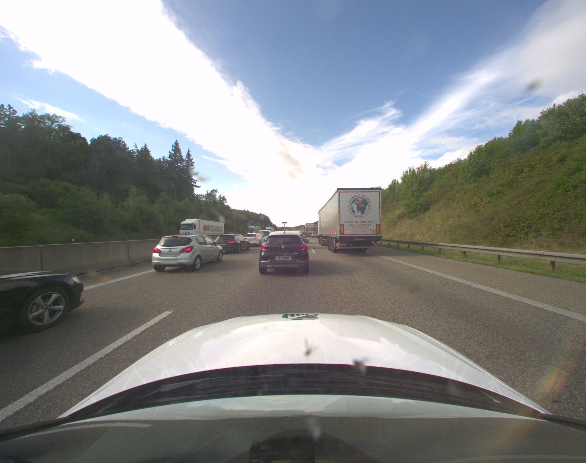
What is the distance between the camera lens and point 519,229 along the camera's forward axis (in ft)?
40.4

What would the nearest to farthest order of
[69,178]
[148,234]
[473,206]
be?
[473,206] → [148,234] → [69,178]

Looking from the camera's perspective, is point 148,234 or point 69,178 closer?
point 148,234

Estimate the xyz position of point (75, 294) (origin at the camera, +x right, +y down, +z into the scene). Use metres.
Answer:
(-4.09, 1.16, 4.05)

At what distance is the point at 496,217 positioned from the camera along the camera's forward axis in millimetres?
13598

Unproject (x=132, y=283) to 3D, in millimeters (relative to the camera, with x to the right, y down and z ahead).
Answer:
(-5100, 1616, 6778)

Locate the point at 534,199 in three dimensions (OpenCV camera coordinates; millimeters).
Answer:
(13718, -1726, 12691)

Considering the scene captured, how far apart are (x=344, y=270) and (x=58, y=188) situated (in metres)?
50.2

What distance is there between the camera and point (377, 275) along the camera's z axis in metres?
7.55

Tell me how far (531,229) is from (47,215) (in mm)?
50657

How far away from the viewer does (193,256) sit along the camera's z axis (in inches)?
335

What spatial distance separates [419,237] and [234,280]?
21240mm

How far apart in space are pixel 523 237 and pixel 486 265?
17.9ft

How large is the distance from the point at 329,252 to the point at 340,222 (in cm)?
345

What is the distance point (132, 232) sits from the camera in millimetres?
39503

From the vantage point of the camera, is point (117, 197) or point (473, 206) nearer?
point (473, 206)

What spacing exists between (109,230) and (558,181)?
49.2 m

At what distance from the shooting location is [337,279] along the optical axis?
686 centimetres

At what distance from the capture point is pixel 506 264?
9.38 meters

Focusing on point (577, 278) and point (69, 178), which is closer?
point (577, 278)

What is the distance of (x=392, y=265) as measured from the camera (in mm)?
9496

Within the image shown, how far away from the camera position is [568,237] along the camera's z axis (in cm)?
1006

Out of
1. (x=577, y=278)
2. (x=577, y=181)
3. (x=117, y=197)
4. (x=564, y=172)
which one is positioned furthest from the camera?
(x=117, y=197)
